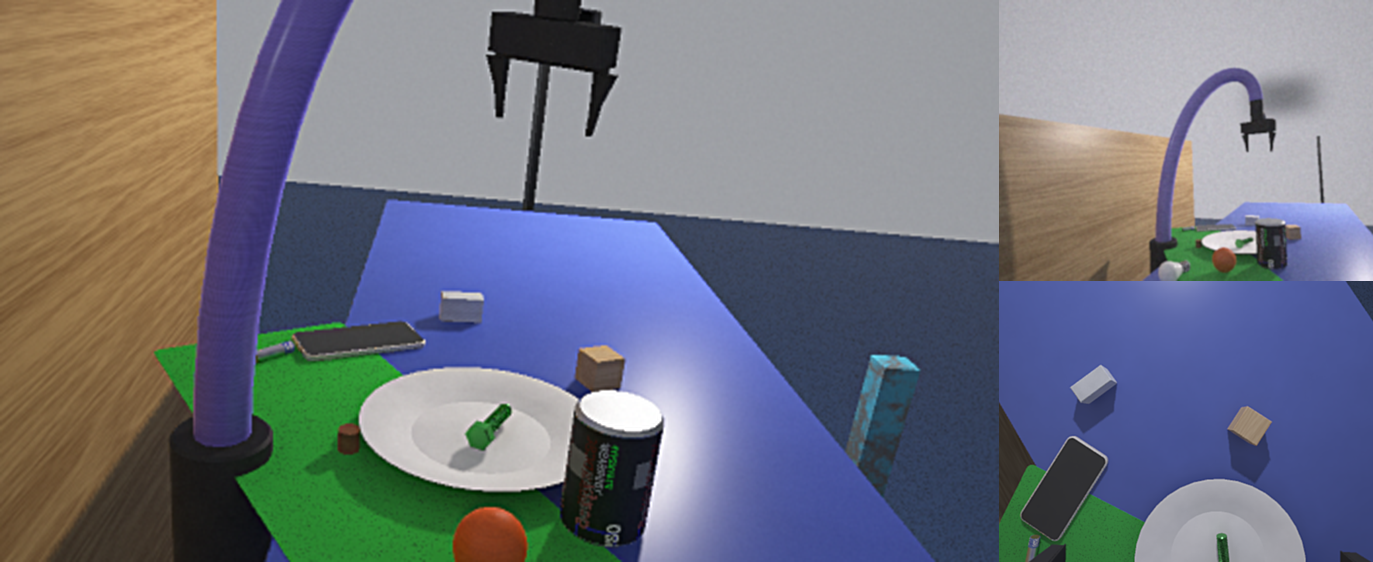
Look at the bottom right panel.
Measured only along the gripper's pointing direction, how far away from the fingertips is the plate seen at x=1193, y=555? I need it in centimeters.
28.2 centimeters

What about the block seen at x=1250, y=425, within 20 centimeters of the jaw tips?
no

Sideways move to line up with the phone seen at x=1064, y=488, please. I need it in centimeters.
18.0 centimeters to the left

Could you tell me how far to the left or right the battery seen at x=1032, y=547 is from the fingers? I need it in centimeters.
22.5 centimeters to the left

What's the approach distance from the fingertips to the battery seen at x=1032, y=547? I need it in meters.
0.277 meters

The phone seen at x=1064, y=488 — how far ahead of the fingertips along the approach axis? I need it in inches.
11.2 inches

